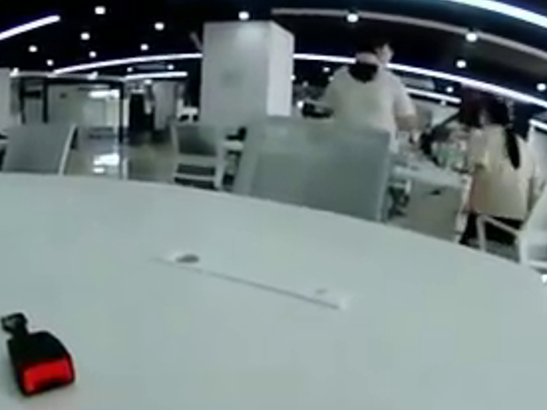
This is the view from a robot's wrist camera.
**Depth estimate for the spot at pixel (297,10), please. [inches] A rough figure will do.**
212 in

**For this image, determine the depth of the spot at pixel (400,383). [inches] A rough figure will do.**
15 in

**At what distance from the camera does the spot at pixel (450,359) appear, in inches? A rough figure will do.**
17 in

